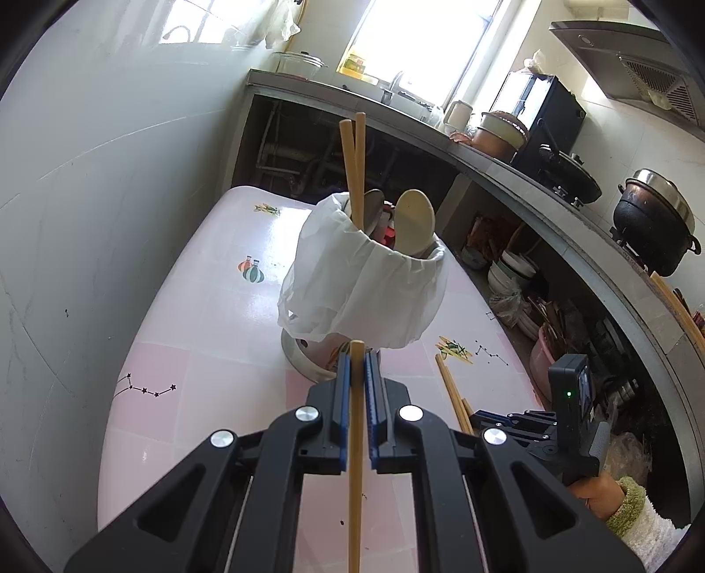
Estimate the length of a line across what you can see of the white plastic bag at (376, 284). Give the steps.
Physical span: about 12.5 cm
Opposite edges: (295, 257), (438, 306)
Span in pixels = sqrt((438 - 295)^2 + (306 - 257)^2) = 151 px
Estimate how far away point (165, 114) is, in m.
0.40
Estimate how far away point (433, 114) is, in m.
1.36
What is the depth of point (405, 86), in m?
1.35
